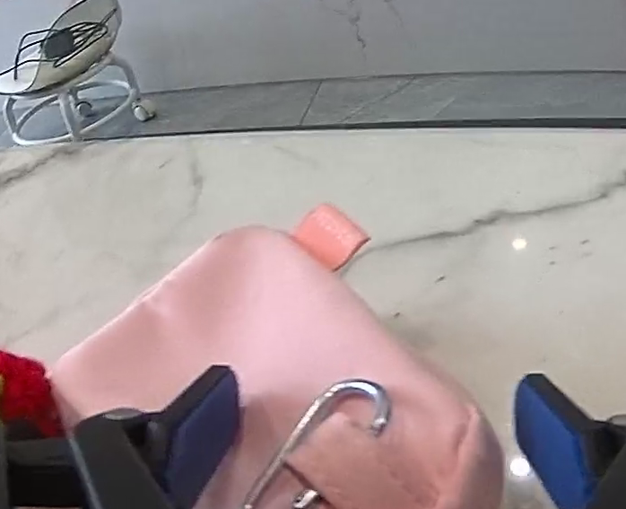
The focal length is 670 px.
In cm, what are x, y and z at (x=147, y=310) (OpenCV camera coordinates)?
(-4.3, 1.5, 17.2)

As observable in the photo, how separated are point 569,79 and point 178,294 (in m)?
1.245

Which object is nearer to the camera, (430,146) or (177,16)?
(430,146)

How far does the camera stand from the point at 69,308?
0.884 feet

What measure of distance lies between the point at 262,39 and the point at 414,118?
387 millimetres

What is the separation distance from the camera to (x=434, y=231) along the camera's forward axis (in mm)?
267

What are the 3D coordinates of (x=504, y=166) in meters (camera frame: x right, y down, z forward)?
(0.086, -0.040, 0.294)

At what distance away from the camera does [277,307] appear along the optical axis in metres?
0.158

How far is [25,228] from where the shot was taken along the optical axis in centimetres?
32.7

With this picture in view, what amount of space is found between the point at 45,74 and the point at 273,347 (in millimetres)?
1224

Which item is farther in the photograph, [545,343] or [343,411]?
[545,343]

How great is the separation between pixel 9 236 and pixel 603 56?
3.971ft

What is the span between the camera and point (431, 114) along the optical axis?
121.6 centimetres

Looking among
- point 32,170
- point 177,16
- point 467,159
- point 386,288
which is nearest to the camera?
point 386,288

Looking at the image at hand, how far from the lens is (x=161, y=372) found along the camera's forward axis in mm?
160

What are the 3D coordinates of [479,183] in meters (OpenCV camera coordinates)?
(0.072, -0.031, 0.288)

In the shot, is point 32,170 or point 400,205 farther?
point 32,170

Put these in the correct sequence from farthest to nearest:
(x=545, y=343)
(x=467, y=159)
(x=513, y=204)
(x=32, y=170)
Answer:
(x=32, y=170) → (x=467, y=159) → (x=513, y=204) → (x=545, y=343)

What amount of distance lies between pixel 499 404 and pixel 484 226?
3.53 inches

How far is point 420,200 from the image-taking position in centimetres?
28.5

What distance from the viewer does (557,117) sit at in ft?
3.736

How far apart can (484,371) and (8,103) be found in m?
1.332

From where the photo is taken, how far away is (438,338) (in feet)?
0.726
